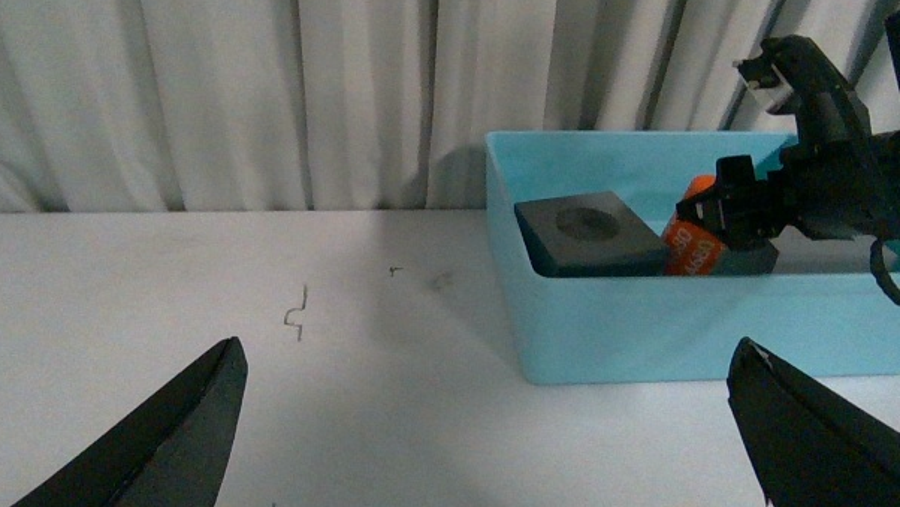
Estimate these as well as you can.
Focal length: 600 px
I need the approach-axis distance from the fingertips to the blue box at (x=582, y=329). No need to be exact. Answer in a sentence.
Measured along the approach axis, the fingertips are short of the blue box at (x=582, y=329) by 0.23 m.

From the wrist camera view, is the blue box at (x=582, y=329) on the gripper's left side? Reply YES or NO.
NO.

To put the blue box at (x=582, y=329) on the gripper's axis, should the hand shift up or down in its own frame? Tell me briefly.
You'd move down.

